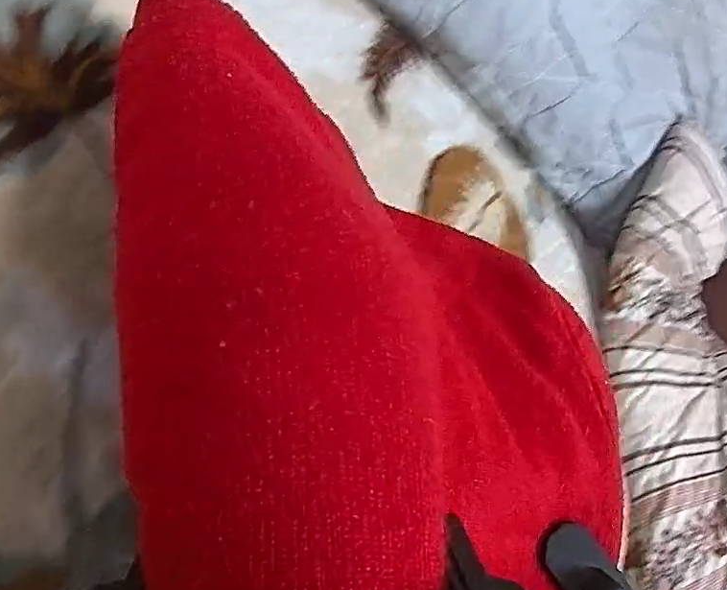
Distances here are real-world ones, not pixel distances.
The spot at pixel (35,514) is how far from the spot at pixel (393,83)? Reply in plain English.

Straight-line distance, the spot at pixel (393,83) to the spot at pixel (35,514): 33.5 cm.

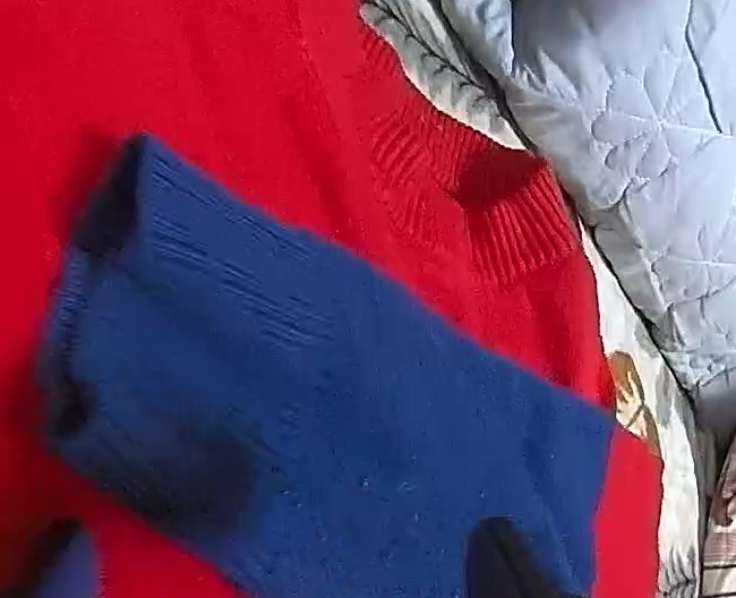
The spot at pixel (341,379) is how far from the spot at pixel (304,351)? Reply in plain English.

Straight-line distance, the spot at pixel (304,351) to the spot at pixel (341,379): 1.2 cm.

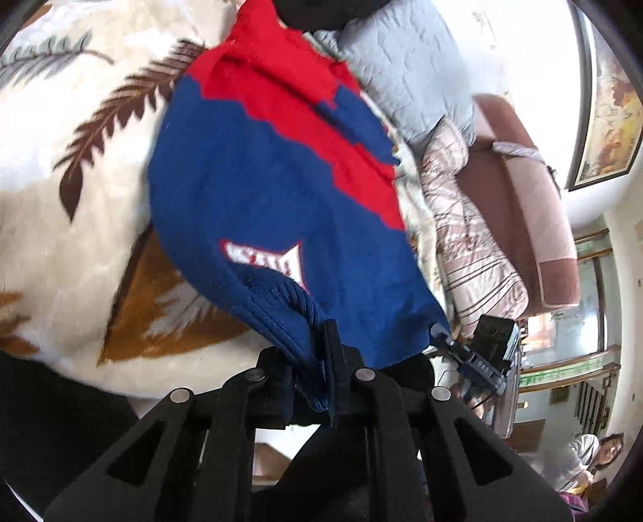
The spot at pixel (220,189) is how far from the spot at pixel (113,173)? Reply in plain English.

Straight-line distance, the spot at pixel (113,173) to the spot at pixel (220,189): 7.9 cm.

